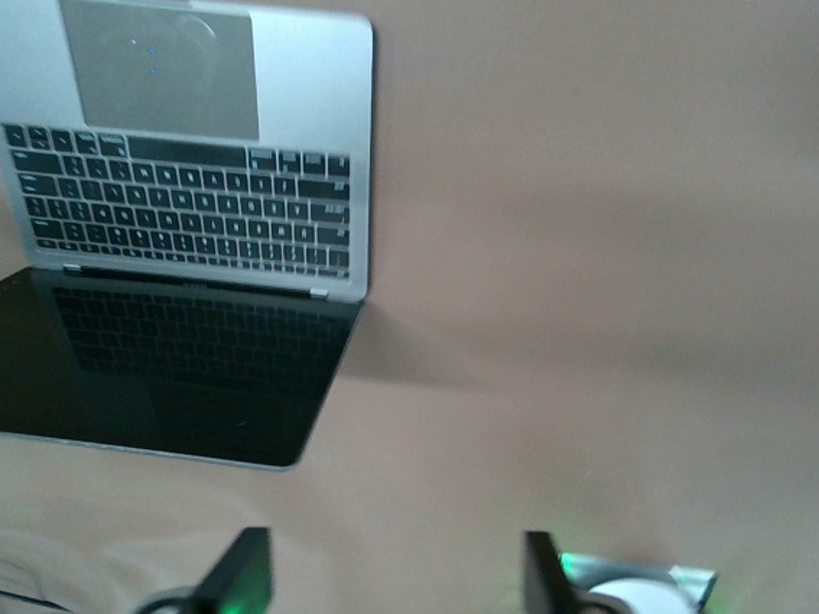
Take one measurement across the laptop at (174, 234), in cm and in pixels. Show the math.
Physical size ≈ 30.3 cm
Edges: (20, 234), (367, 234)
Apparent size = 367 − 20 = 347 px
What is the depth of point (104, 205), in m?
0.456
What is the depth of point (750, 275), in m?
0.451
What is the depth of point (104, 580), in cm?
70.5
